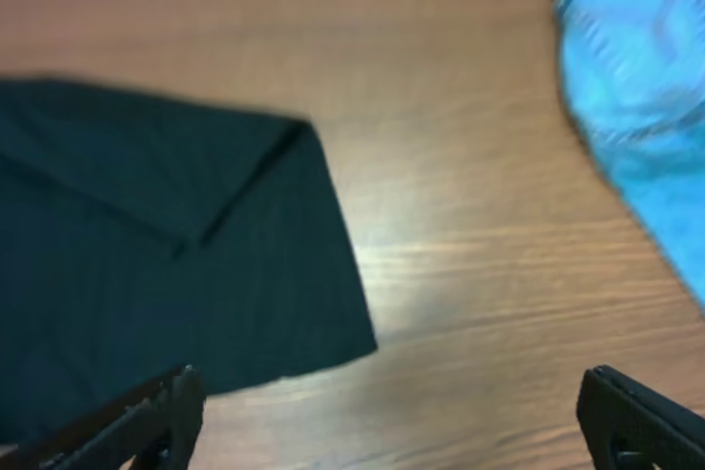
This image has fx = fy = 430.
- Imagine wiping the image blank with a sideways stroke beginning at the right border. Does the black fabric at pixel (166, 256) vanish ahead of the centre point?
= no
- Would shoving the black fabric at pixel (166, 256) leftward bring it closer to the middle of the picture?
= no
